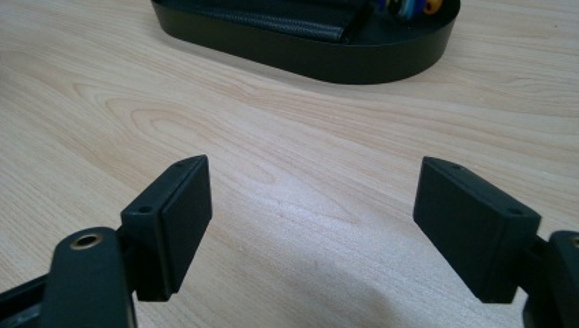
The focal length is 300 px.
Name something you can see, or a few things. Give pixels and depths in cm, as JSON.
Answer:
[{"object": "tray", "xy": [321, 60], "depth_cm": 20.8}]

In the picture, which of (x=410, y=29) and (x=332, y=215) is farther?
(x=410, y=29)

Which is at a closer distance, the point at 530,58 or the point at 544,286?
the point at 544,286

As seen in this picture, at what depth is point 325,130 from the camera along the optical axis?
0.613 ft

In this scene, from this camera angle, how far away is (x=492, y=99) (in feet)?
0.640

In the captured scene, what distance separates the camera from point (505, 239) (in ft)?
0.215

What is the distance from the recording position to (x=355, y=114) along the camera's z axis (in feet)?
0.639

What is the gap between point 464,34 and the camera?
9.87 inches

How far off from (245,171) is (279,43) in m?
0.105

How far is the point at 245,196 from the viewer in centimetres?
15.9

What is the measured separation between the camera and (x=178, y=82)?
234 mm

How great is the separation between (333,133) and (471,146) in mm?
79

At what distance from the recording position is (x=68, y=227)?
0.507 feet

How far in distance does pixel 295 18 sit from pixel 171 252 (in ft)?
0.740

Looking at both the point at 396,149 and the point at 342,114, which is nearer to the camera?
the point at 396,149

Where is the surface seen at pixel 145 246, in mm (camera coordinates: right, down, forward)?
(-32, 19, 66)

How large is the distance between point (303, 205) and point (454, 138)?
3.94 inches

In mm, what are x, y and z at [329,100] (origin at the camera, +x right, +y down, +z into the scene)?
(28, -44, 206)
